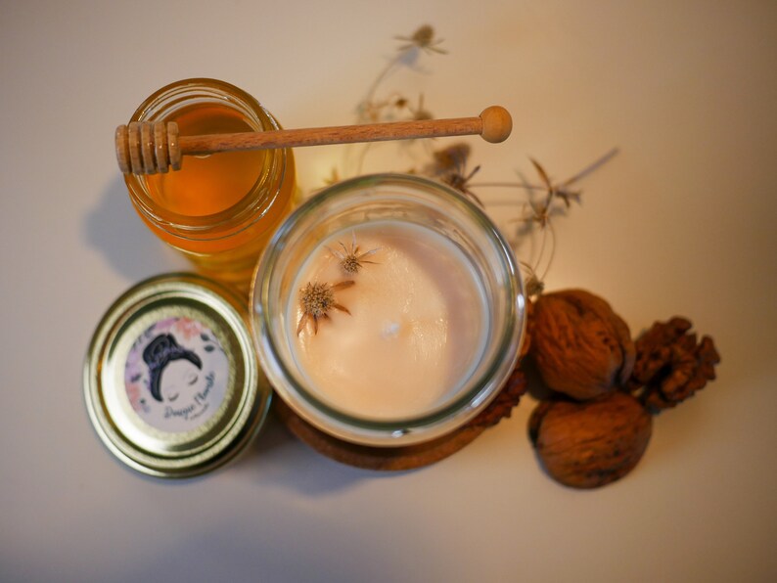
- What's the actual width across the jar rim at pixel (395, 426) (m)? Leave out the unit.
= 0.090
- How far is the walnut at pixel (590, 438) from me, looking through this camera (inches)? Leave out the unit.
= 13.9
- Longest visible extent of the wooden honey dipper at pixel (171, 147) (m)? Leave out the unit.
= 0.132
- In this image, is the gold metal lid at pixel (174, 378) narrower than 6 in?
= Yes.
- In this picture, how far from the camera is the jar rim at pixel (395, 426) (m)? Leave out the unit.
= 0.286
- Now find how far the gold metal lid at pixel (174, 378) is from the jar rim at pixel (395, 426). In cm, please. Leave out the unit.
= 11.8
